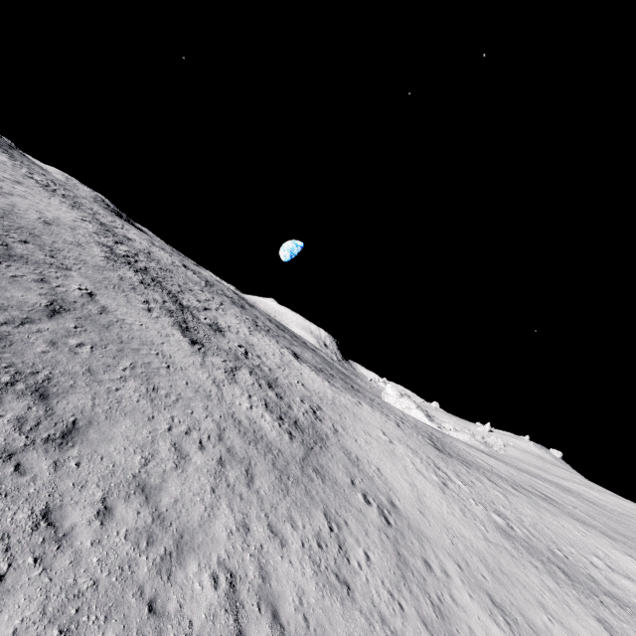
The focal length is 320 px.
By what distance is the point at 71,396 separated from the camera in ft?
32.0

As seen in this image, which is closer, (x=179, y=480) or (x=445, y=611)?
(x=179, y=480)

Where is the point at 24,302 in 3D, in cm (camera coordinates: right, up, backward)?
(-1163, 61, -1259)

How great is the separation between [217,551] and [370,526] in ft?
24.1

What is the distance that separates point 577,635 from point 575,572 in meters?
7.28

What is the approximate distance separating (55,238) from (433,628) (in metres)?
29.3

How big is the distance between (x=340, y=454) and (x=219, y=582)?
440 inches

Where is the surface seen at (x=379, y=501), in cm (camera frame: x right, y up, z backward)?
(296, -889, -1542)

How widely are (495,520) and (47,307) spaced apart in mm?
28153

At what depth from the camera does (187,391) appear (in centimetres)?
1429

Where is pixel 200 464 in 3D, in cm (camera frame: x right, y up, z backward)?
(-390, -485, -1053)

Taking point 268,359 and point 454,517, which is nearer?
point 454,517

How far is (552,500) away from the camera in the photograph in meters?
33.9

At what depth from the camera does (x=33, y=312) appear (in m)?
12.4

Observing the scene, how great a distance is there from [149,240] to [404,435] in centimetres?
6037

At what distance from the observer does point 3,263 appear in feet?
46.9

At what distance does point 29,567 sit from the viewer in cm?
562

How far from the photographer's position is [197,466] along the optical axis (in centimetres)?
1036

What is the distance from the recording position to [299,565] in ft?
30.3

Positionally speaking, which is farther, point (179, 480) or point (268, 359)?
point (268, 359)

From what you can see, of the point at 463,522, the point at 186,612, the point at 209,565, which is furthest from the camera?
the point at 463,522

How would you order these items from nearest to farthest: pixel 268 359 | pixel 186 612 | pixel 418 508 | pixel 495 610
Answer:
pixel 186 612 < pixel 495 610 < pixel 418 508 < pixel 268 359

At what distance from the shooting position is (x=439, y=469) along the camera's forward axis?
2561 cm
